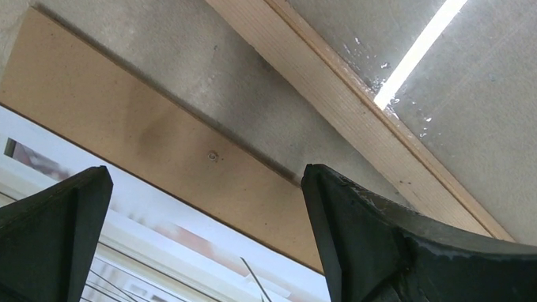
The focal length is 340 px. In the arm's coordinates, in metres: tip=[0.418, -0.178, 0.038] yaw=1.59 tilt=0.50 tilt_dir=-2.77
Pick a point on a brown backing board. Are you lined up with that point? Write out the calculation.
Brown backing board: pixel (66, 88)
Spot straight below the gripper: (216, 154)
Gap right in the picture: about -0.072 m
Gap up in the picture: about 0.030 m
Picture right, in the arm's axes = (cos(yaw), sin(yaw)) = (cos(1.59), sin(1.59)) = (-0.019, 1.000)
Picture up, in the arm's axes = (-sin(yaw), cos(yaw)) = (-1.000, -0.019)
Move = gap right * picture right + gap up * picture up = -0.072 * (-0.019, 1.000) + 0.030 * (-1.000, -0.019) = (-0.029, -0.073) m
Target = tip + move = (0.418, -0.178) + (-0.029, -0.073) = (0.389, -0.251) m
Distance to move = sqrt((-0.029)^2 + (-0.073)^2) = 0.079 m
Lined up (within 0.02 m)? 0.079 >= 0.02, so no
